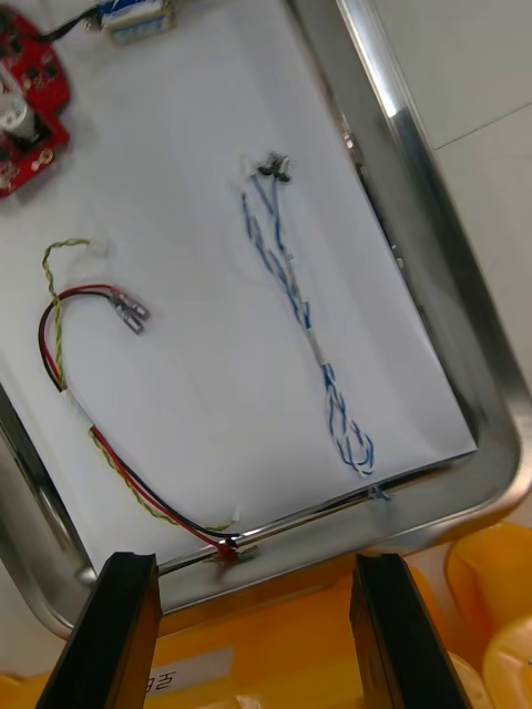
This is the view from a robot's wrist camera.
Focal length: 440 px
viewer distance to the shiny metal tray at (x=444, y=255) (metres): 0.171
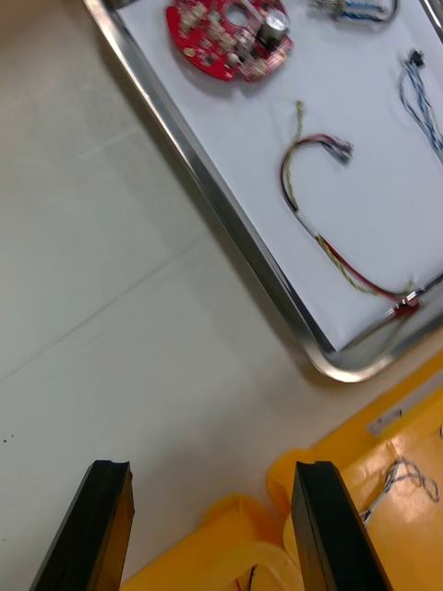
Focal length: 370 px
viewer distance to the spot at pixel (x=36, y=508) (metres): 0.266
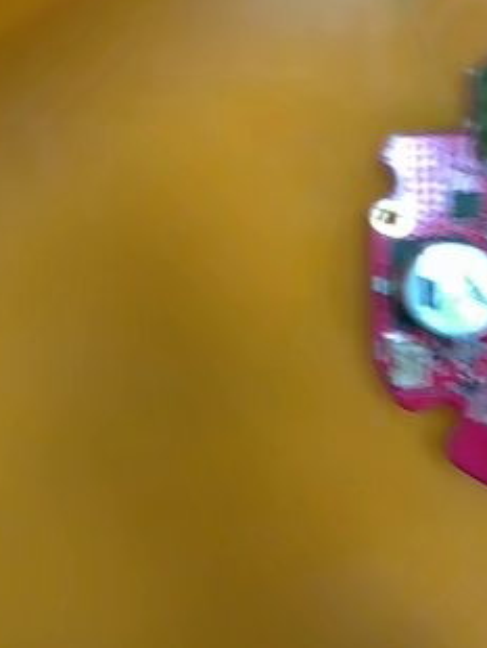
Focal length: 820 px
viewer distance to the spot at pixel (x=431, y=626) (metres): 0.189
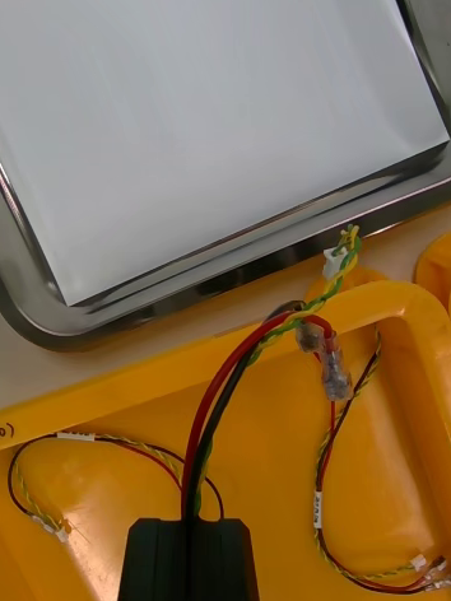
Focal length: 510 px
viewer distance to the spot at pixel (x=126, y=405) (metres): 0.222
